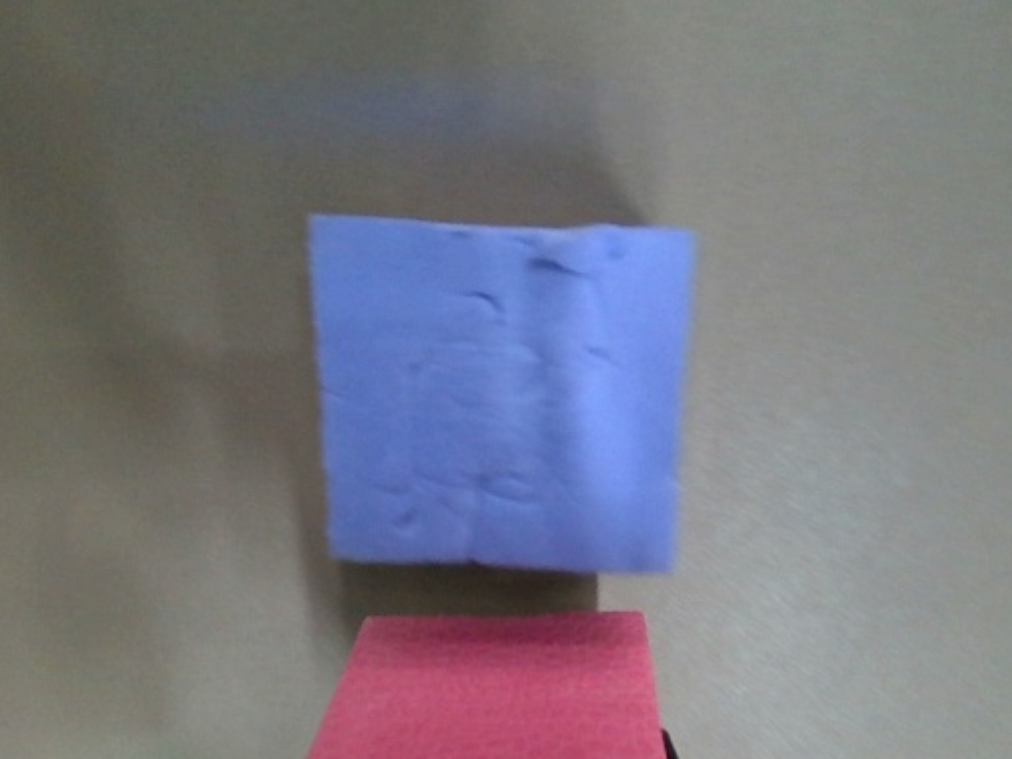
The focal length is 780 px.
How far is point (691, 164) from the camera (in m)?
0.174
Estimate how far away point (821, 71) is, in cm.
16.9
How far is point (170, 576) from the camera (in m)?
0.207
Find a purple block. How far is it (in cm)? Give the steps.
Pixel: (501, 364)
Endpoints: (321, 388), (679, 401)
Size in the image = √((679 - 321)² + (401 - 388)²) = 358 px
Physical size ≈ 5.8 cm
Distance from the camera = focal length · physical size / size in the image = 780 · 5.8 / 358 = 12.6 cm
